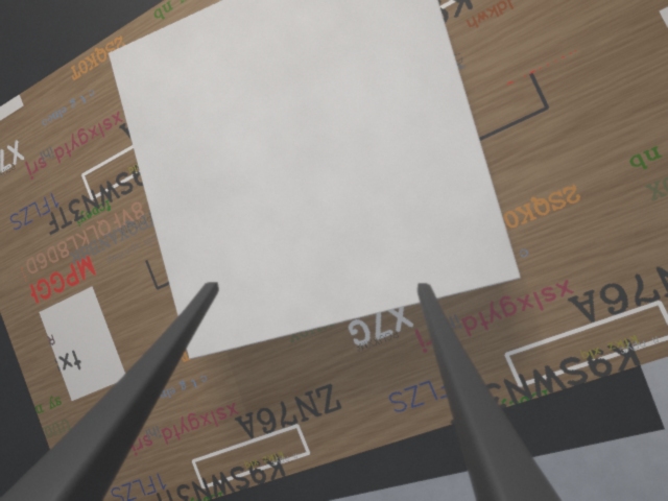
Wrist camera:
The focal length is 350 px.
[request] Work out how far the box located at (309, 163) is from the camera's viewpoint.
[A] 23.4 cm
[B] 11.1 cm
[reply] A
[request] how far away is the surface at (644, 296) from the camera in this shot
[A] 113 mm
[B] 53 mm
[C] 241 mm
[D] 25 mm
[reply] C
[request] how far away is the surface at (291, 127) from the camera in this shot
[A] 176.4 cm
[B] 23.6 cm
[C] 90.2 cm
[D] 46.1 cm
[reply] B
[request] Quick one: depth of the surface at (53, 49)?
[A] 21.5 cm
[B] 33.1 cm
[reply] B
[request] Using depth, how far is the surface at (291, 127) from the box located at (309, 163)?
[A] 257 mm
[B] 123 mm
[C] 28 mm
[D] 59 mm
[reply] C
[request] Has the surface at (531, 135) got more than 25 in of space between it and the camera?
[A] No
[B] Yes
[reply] A
